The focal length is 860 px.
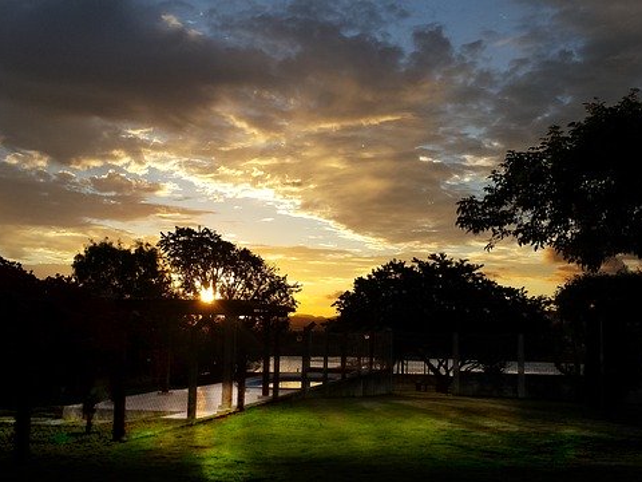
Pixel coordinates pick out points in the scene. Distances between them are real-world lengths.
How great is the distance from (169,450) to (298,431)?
354cm

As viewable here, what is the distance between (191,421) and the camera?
690 inches

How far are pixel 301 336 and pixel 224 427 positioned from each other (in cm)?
944

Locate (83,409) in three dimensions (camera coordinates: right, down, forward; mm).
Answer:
(-4738, 3350, 17056)

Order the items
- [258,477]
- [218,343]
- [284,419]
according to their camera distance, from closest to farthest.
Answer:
[258,477] < [284,419] < [218,343]

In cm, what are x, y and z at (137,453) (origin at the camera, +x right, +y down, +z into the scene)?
(-277, 320, 1289)

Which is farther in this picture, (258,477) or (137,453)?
(137,453)

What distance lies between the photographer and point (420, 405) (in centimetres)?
2312

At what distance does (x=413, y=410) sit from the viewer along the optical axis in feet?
70.0

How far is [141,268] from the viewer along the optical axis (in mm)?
66622

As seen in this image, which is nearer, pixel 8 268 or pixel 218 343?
pixel 8 268

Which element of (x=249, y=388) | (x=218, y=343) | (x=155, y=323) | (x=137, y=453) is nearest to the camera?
(x=137, y=453)

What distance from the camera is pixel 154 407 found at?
20.6m

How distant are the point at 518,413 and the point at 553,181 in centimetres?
911

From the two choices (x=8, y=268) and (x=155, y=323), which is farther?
(x=155, y=323)

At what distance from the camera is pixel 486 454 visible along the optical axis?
44.9ft

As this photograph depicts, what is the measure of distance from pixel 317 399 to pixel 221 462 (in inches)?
507

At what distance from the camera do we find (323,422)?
59.1 feet

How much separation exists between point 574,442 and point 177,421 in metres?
7.88

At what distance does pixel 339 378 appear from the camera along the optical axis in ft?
100

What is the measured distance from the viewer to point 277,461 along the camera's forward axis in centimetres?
1229

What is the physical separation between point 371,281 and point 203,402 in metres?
35.2

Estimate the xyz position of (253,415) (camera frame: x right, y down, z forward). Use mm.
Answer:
(-1510, 3901, 19118)
